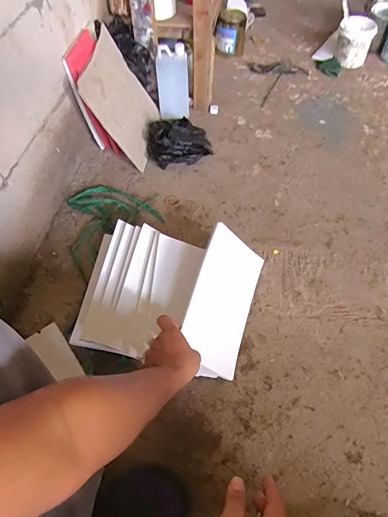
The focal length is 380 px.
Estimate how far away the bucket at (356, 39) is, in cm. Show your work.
Edges: (363, 16), (342, 67)
Real size: about 20.0 cm
Size in pixels = sqrt((363 - 342)^2 + (67 - 16)^2) = 55 px
Depth = focal length * real size / size in pixels = 380 * 20.0 / 55 = 138.2 cm
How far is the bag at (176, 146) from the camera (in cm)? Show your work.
Edges: (146, 147), (212, 147)
Real size: about 19.7 cm
Size in pixels = 212 - 146 = 66 px
Depth = focal length * real size / size in pixels = 380 * 19.7 / 66 = 113.4 cm
